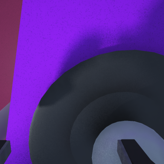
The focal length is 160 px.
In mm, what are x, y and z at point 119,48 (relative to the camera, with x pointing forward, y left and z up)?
(155, -37, 32)

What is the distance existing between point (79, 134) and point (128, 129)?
61 millimetres

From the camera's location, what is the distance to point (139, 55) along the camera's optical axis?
0.472 feet

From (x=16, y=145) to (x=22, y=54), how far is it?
0.102 metres

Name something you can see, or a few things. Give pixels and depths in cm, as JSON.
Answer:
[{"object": "ball", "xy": [127, 131], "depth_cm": 12.5}, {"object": "plate", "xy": [107, 103], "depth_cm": 16.2}]

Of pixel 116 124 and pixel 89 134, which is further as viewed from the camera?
pixel 89 134

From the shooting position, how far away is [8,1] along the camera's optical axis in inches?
36.93

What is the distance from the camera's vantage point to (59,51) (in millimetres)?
152

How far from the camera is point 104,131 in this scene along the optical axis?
14.0cm

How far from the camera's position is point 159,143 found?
121 mm

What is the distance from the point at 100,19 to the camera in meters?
0.148

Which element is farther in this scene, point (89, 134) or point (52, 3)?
point (89, 134)

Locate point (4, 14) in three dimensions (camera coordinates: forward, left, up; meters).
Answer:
(0.953, 0.486, 0.422)

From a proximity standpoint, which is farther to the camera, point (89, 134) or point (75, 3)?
point (89, 134)

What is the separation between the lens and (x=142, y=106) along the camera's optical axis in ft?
0.543

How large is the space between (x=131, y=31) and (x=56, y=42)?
0.073m

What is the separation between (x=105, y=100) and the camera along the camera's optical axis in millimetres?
162

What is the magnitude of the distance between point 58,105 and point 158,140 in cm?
9.0
